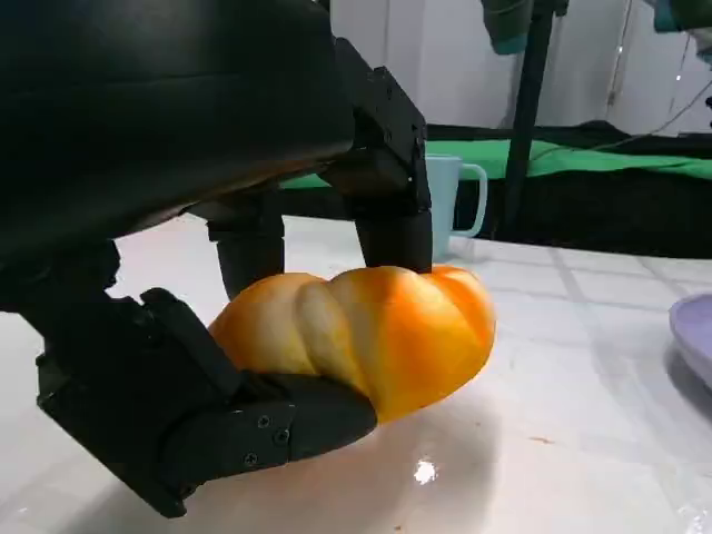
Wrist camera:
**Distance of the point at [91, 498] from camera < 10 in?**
Yes.

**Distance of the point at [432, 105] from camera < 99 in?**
Yes.

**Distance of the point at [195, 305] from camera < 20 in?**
Yes.

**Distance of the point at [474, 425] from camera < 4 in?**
No.

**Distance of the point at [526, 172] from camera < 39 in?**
Yes.

